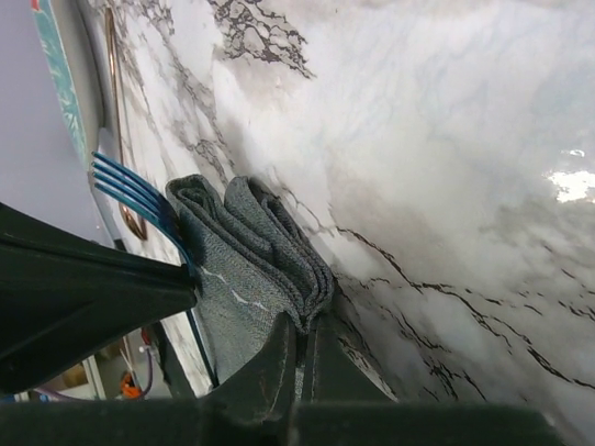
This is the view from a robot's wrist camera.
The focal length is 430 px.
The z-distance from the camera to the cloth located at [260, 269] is 6 in.
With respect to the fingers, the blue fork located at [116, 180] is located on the left.
